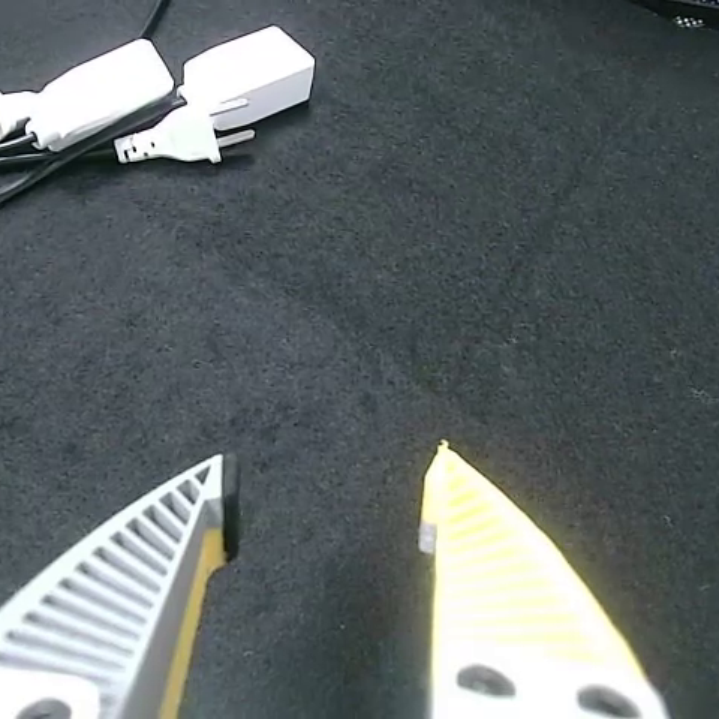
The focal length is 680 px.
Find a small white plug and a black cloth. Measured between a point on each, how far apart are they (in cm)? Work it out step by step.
Small white plug: pixel (184, 135), depth ≈ 25.3 cm
Black cloth: pixel (487, 250), depth ≈ 25.0 cm
Offset across the image ≈ 11.9 cm
Depth offset = 25.3 − 25.0 = 0.3 cm
Distance = √(offset across the image² + depth offset²) = √(11.9² + 0.3²) = 11.9 cm
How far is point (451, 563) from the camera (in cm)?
10.1
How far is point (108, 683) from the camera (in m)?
0.080
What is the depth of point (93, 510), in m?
0.184
